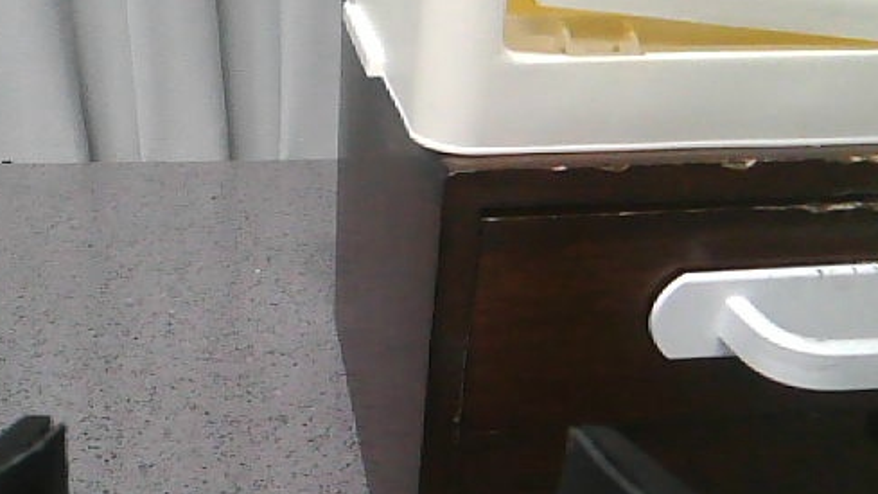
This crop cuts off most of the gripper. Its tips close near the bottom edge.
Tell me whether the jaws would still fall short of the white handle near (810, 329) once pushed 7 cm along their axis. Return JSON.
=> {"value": true}
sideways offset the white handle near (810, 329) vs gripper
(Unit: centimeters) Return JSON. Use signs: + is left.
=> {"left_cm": -14.9}
